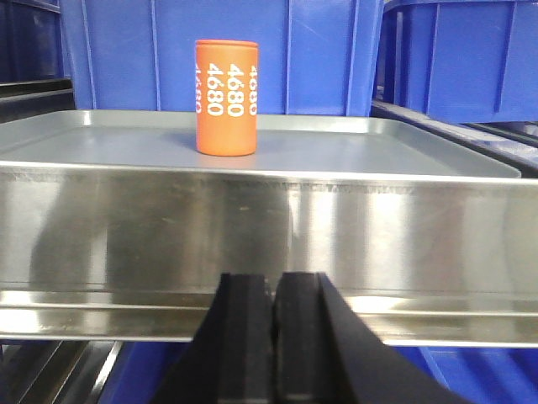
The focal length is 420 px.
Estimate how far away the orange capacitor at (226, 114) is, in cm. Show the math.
Real span ≈ 8.2 cm
Edge pixels: (226, 39), (226, 155)
Span in pixels = 155 - 39 = 116 px
Depth = focal length × real span / span in pixels = 420 × 8.2 / 116 = 29.7 cm
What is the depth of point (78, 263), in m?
0.214
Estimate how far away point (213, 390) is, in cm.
6.9
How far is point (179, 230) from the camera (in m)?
0.212
